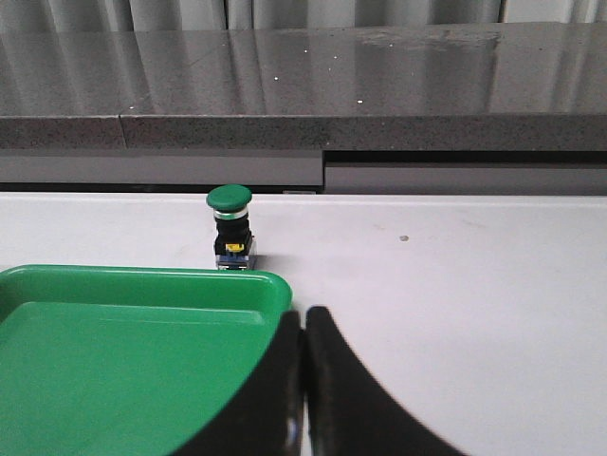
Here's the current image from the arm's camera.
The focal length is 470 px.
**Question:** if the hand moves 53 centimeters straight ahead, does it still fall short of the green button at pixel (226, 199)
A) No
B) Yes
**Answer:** A)

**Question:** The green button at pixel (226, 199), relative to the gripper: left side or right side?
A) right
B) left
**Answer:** B)

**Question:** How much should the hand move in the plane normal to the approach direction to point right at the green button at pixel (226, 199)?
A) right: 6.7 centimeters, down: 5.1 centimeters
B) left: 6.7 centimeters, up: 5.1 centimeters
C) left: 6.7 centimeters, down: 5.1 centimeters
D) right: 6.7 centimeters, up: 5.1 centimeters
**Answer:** C)

